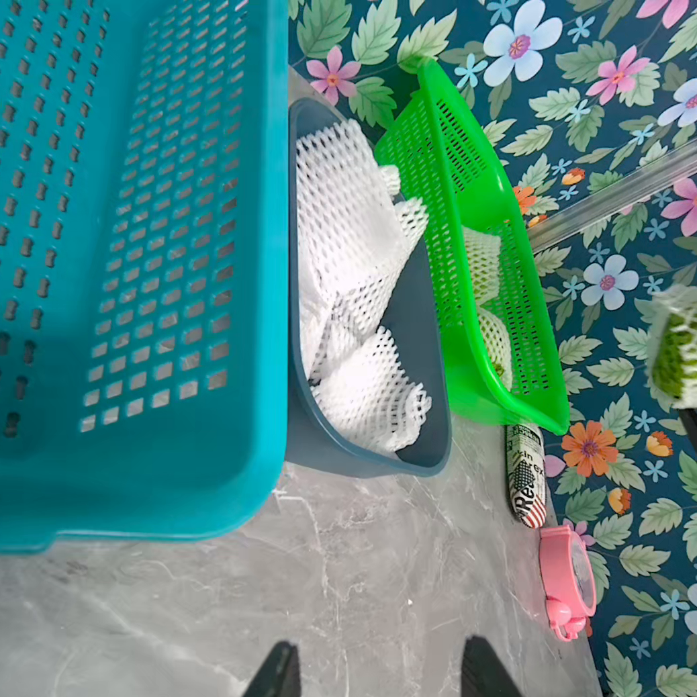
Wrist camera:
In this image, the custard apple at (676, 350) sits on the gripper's right.
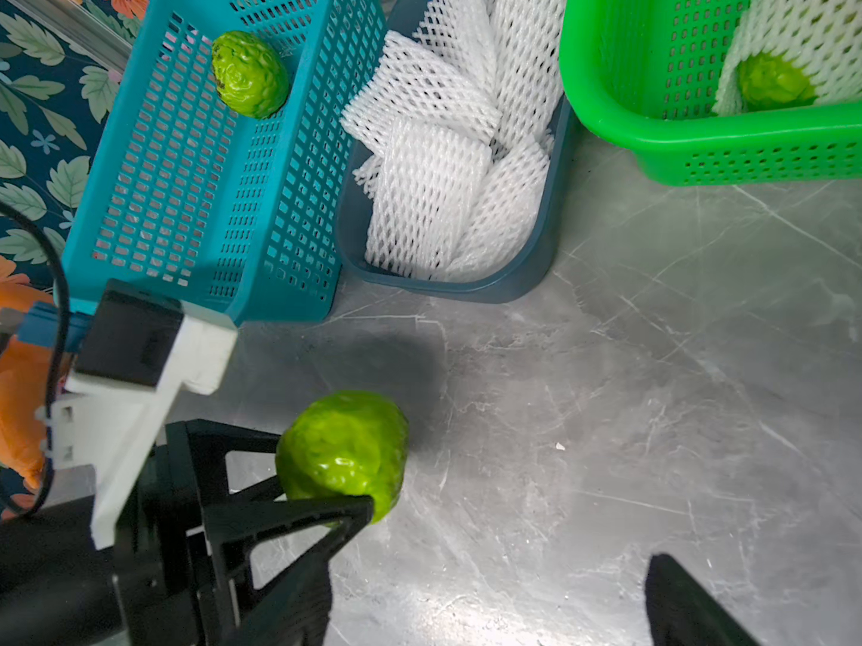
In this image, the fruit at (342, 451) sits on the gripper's left.
